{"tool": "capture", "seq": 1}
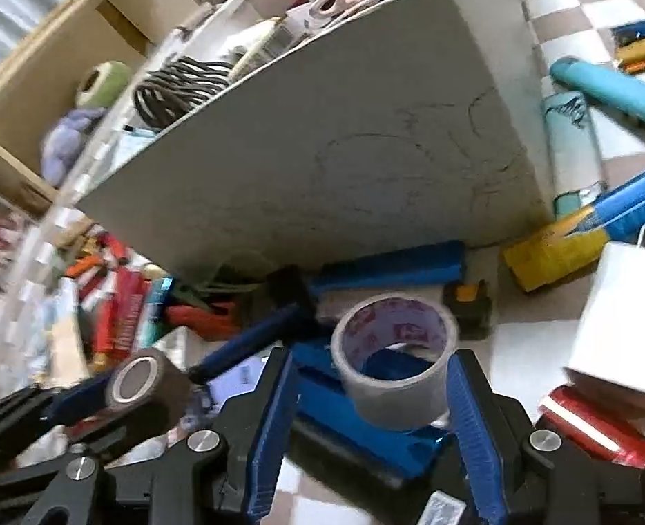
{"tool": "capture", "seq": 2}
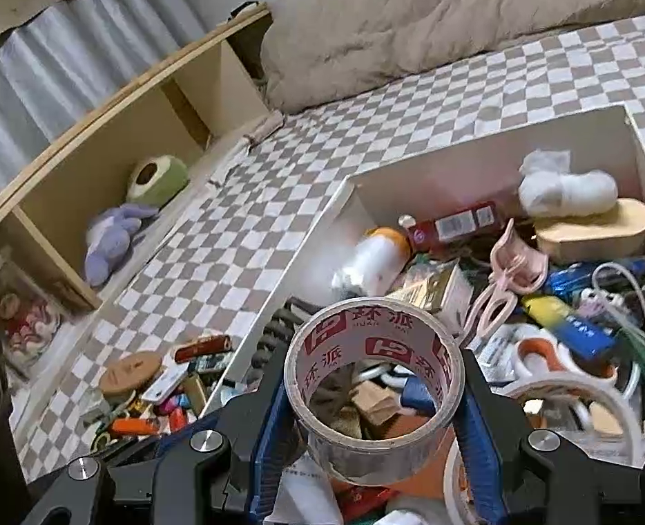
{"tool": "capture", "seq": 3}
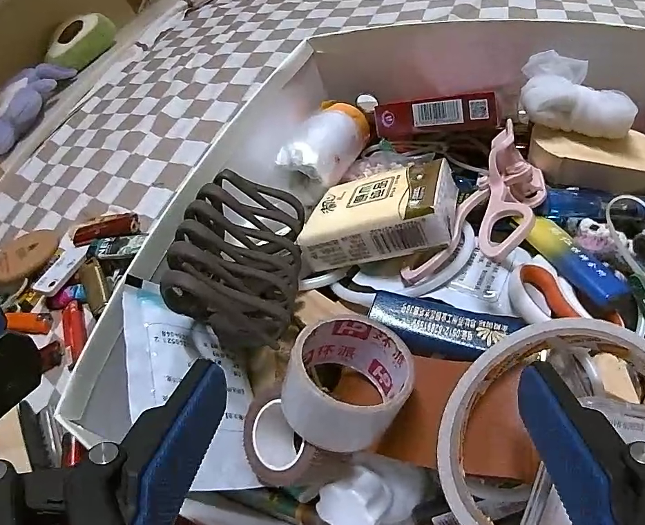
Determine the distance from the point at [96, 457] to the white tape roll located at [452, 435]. 4.3 inches
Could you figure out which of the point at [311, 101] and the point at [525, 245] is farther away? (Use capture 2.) The point at [311, 101] lies farther out.
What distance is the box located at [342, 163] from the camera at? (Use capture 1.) About 6.1 inches.
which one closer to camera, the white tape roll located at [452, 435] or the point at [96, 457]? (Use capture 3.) The closer one is the point at [96, 457].
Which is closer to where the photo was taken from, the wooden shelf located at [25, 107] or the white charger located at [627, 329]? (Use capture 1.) That's the white charger.
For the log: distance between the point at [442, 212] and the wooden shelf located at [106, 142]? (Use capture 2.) Around 37.1 inches.
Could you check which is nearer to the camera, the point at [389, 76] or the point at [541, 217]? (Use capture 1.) The point at [389, 76] is the nearer one.
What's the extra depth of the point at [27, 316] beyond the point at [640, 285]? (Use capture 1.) Around 17.7 inches deeper.
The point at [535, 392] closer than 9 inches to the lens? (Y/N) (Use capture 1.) Y
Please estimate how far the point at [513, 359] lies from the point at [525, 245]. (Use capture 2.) About 3.9 inches apart.
